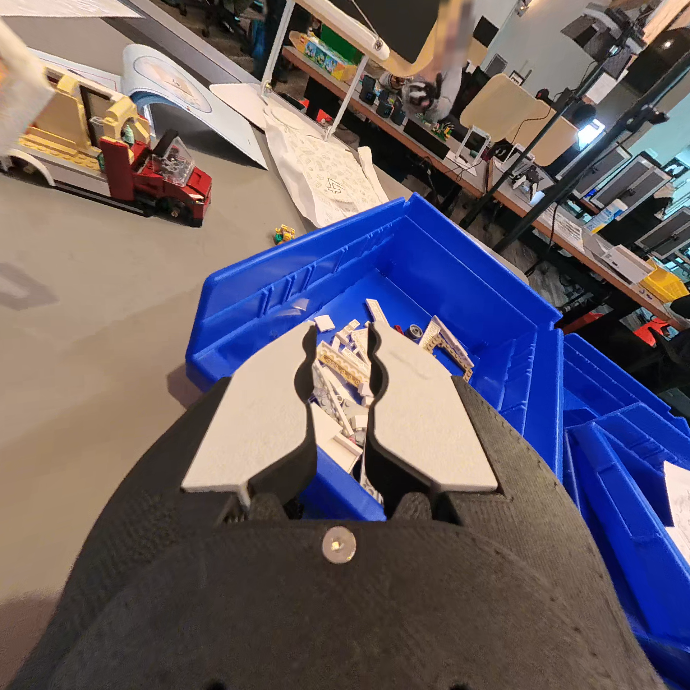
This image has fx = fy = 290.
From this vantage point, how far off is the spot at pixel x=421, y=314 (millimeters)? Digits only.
379
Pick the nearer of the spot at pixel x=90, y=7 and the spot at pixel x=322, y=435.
spot at pixel x=322, y=435
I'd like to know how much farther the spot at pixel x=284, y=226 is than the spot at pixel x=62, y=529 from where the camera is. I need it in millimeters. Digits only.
191
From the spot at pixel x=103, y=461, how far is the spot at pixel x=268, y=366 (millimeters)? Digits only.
143
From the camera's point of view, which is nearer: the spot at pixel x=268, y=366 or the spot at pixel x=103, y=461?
spot at pixel x=268, y=366
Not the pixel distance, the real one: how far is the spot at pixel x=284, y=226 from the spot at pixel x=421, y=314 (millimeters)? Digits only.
200
